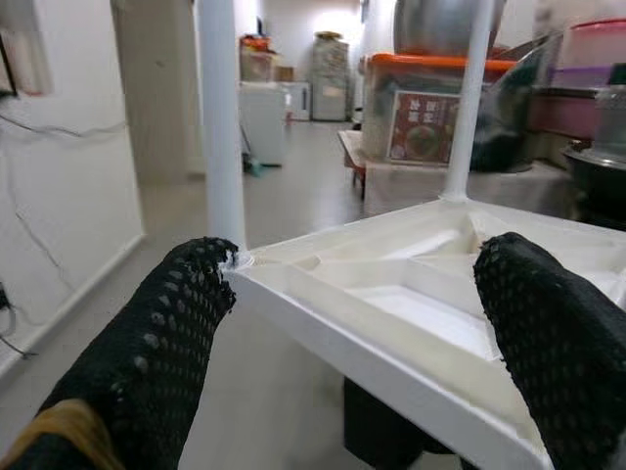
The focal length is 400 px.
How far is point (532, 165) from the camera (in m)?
1.151
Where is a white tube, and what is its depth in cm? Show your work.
Position in the image: (225, 205)
Endpoints: (201, 126), (238, 124)
Apparent size = sqrt((238 - 201)**2 + (126 - 124)**2) = 37 px
Real size ~ 3.3 cm
Distance = focal length * real size / apparent size = 400 * 3.3 / 37 = 35.7 cm
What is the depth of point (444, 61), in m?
0.988
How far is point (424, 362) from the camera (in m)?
0.261
